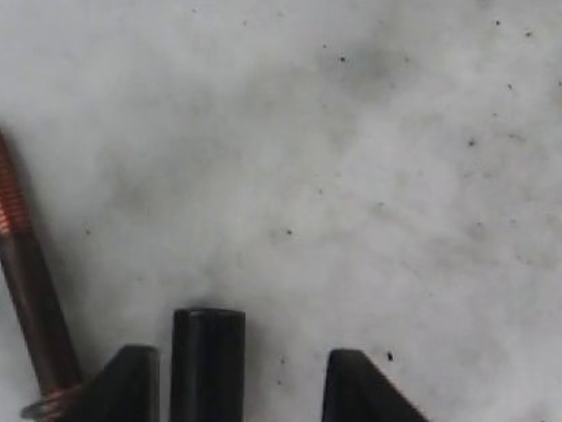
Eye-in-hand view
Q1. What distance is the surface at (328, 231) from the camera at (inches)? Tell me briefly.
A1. 7.2 inches or so.

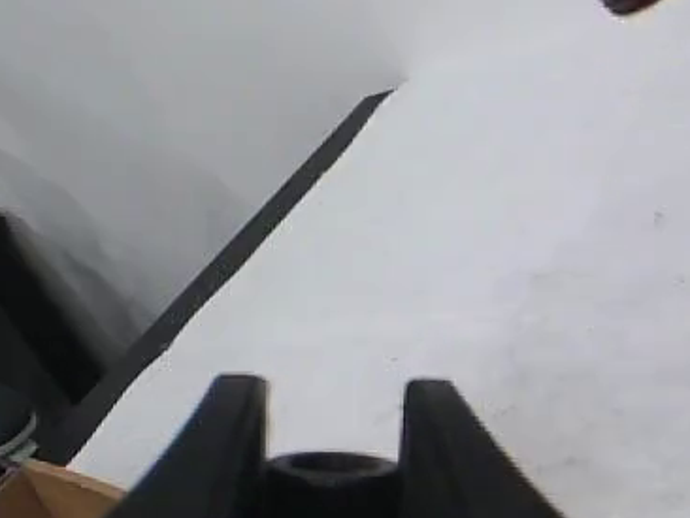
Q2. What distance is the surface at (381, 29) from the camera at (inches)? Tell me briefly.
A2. 34.5 inches or so.

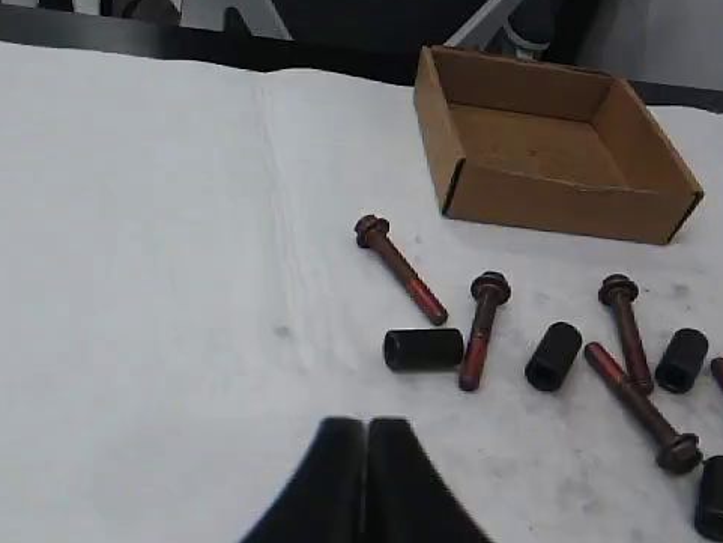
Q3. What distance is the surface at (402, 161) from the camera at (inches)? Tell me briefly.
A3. 17.5 inches or so.

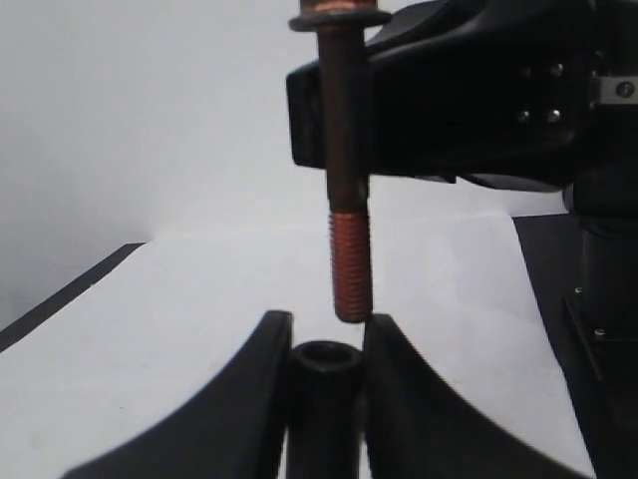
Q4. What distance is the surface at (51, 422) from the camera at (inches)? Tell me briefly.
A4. 17.9 inches or so.

